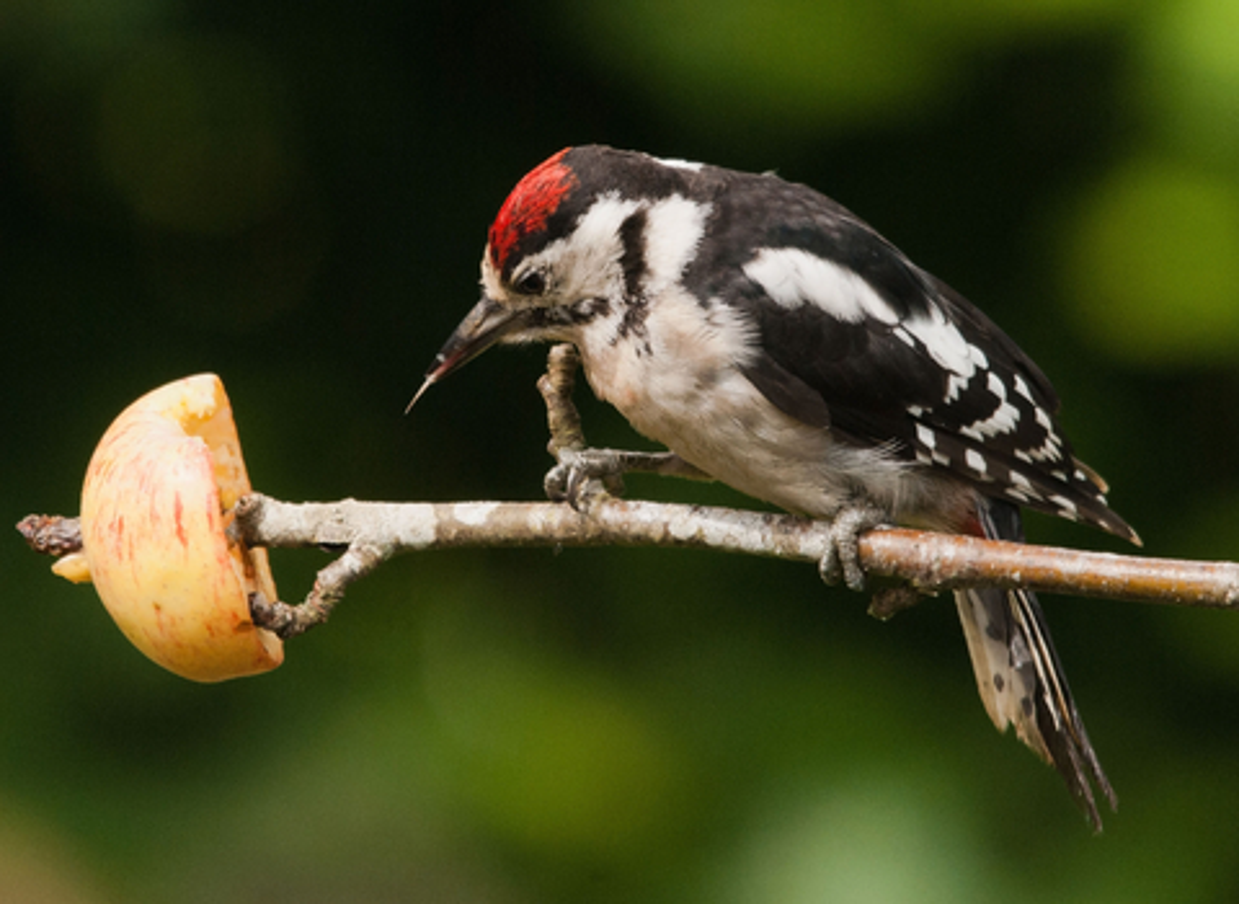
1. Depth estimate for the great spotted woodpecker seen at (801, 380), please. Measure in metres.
approximately 0.465 m
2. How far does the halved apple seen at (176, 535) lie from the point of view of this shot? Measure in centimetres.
approximately 39.2 cm
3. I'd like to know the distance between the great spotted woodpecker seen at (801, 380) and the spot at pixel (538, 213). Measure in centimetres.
approximately 7.5 cm
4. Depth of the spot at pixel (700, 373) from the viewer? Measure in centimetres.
approximately 45.8 cm
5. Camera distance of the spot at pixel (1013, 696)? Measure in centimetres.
approximately 49.9 cm
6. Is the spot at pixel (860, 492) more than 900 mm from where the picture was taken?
no
